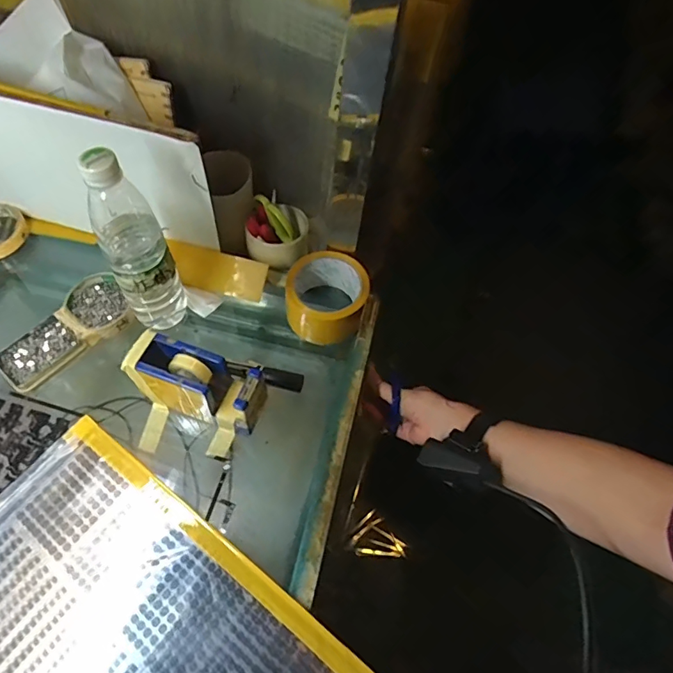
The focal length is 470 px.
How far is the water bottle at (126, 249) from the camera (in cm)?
49.0
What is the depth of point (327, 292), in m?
0.536
